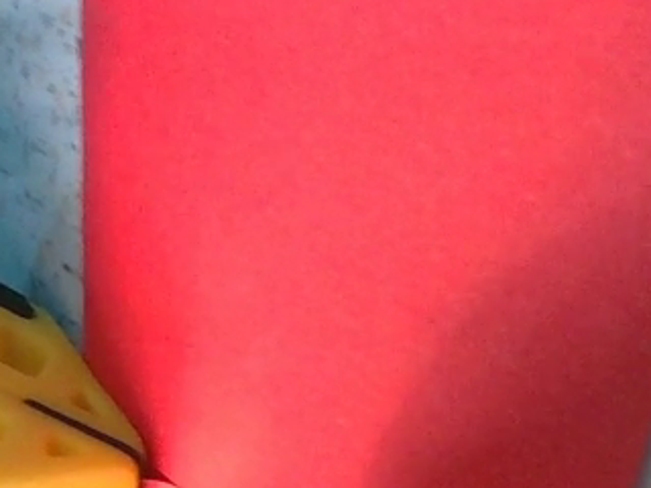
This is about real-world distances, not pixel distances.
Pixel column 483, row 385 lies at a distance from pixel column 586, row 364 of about 1 cm.
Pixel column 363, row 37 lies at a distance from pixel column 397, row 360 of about 4 cm.
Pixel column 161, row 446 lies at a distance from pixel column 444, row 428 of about 5 cm.
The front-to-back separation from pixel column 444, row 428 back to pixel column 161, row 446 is 3 cm.
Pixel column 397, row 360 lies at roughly 10 cm from the camera.
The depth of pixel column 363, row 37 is 10 cm.
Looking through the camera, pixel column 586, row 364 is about 8 cm away.
